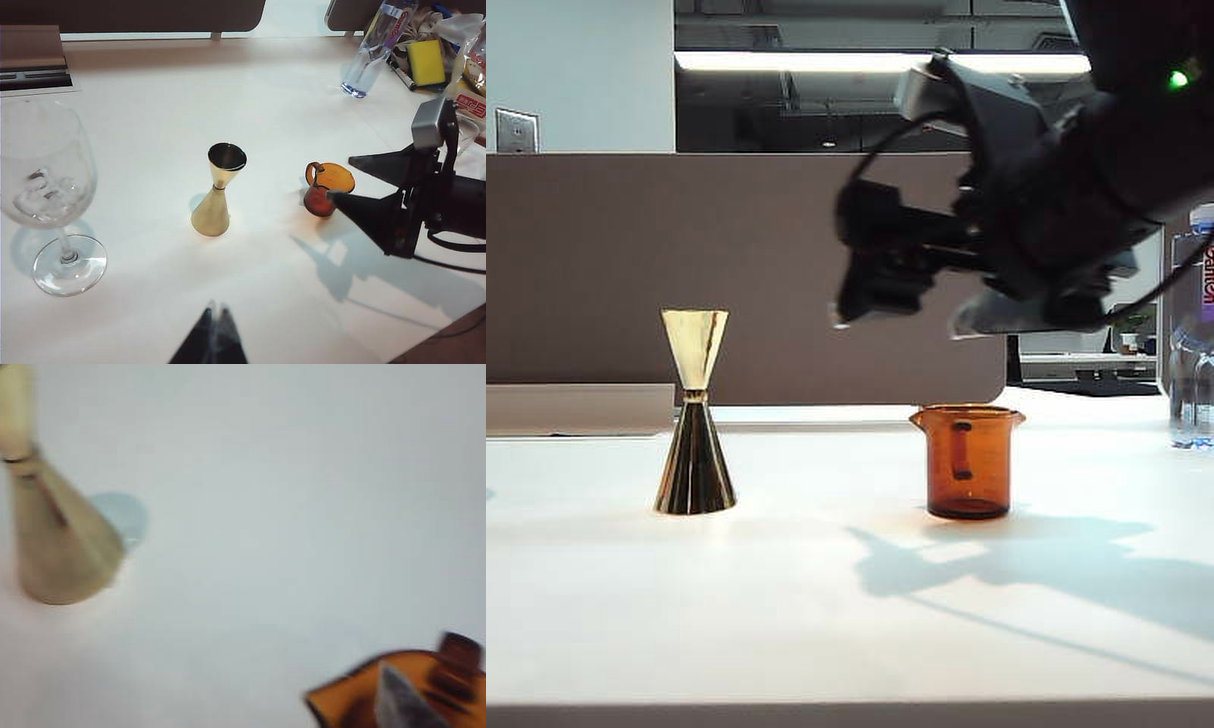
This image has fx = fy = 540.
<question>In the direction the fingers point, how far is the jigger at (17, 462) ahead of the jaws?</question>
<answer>About 11.4 centimeters along the axis.</answer>
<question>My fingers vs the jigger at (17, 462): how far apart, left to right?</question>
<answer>Around 7.1 centimeters to the left.</answer>
